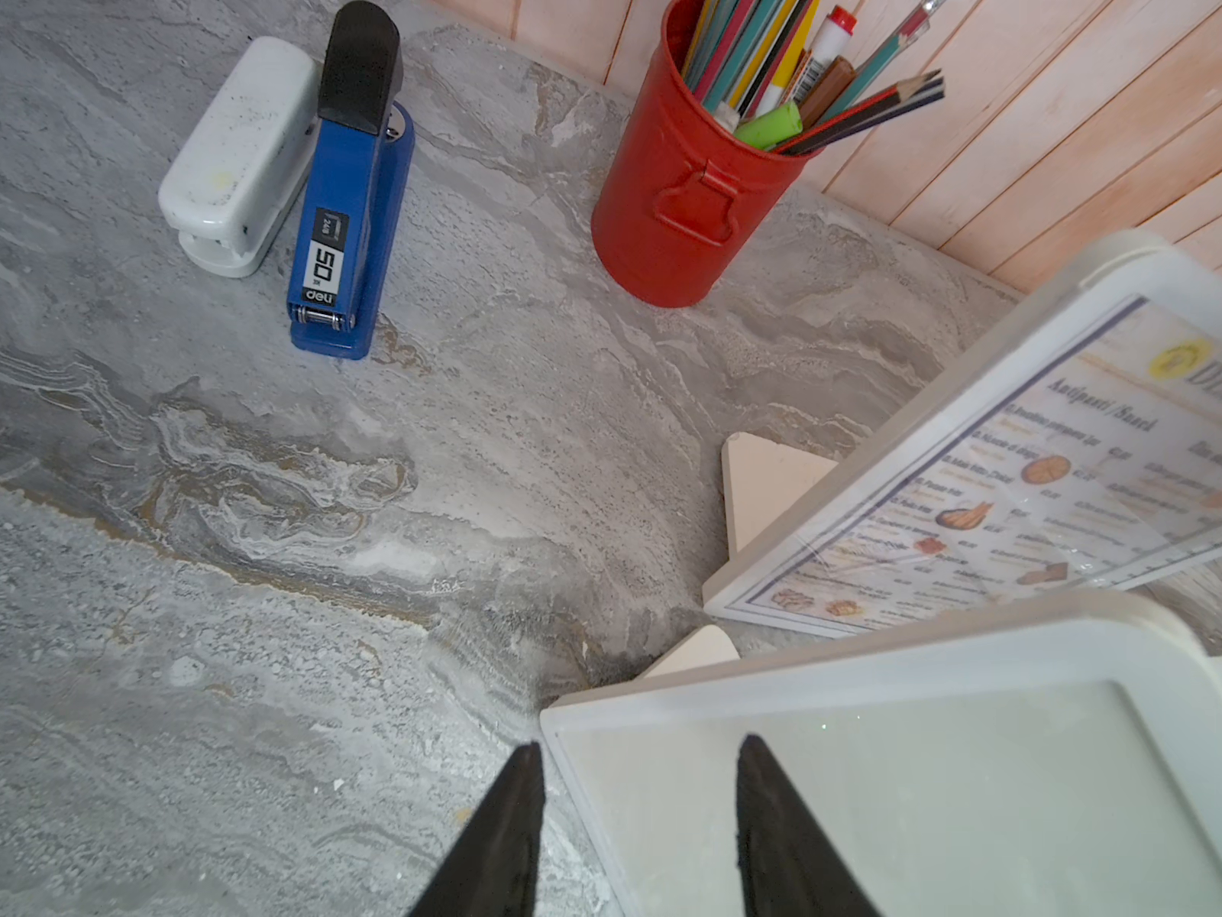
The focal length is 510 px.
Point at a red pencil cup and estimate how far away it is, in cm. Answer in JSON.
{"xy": [690, 192], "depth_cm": 24.8}
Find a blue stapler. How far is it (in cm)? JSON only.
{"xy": [364, 141], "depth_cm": 22.9}
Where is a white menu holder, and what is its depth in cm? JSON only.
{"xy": [1026, 759], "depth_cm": 9.4}
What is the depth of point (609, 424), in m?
0.291
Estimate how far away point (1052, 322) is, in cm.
13.4
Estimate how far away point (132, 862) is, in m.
0.176
